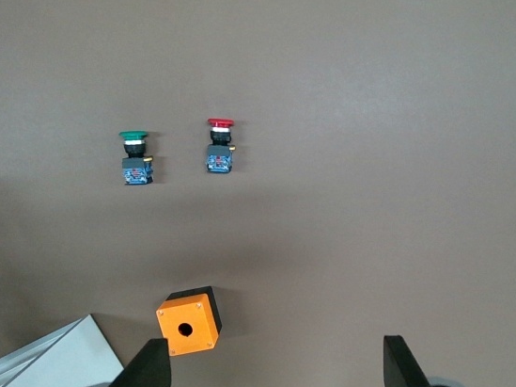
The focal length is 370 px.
the orange box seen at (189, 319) depth value: 54 centimetres.
left/right shift for the orange box: 15 centimetres to the left.
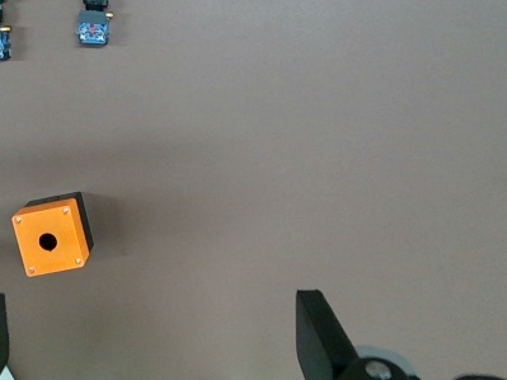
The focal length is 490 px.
the orange box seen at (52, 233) depth value: 58 centimetres.
left/right shift for the orange box: 14 centimetres to the left.
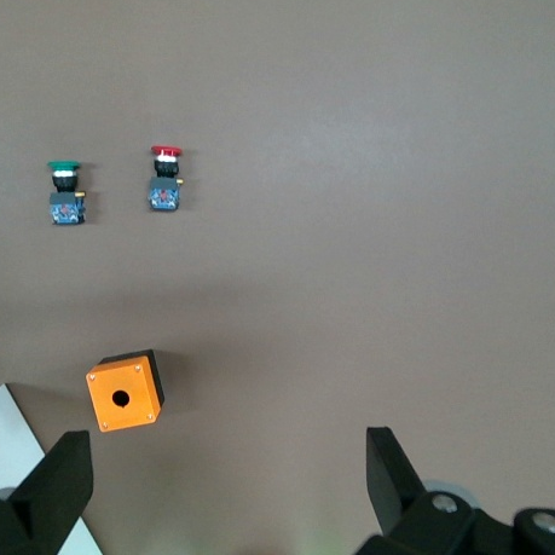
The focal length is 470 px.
the orange box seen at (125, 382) depth value: 57 centimetres.
left/right shift for the orange box: 15 centimetres to the left.
